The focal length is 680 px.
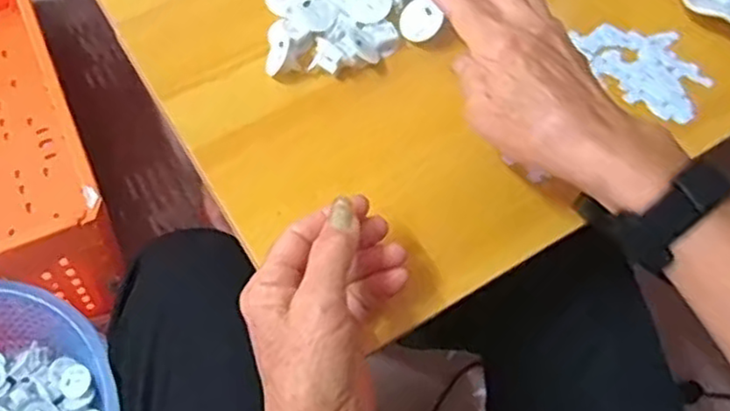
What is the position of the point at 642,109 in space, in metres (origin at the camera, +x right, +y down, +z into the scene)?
(0.193, -0.070, 0.522)

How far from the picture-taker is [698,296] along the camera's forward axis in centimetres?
37.9

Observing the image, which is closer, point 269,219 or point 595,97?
point 595,97

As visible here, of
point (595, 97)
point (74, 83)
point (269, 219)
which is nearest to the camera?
point (595, 97)

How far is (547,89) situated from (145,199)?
28.29 inches

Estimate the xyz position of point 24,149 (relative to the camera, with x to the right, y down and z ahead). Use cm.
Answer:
(-51.8, -8.3, 95.0)

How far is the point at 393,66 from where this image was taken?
0.504 m

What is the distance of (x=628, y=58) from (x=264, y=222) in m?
0.304

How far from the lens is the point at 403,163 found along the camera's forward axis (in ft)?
1.522

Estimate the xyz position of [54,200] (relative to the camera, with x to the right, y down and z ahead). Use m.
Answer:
(-0.448, -0.006, 0.914)

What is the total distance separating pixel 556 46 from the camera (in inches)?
15.82

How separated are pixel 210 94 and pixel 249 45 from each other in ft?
0.184

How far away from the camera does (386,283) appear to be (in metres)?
0.395

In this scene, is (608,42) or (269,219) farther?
(608,42)

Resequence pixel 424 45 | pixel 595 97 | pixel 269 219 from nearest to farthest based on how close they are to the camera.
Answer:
pixel 595 97 < pixel 269 219 < pixel 424 45

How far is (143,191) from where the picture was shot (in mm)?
971

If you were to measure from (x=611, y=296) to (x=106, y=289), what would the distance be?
1.755 ft

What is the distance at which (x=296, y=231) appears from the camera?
37.8cm

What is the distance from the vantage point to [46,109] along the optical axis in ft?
3.196

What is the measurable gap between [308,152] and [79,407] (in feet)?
1.283

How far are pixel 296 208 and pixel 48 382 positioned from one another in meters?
0.389

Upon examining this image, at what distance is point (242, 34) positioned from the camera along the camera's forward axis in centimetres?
50.7
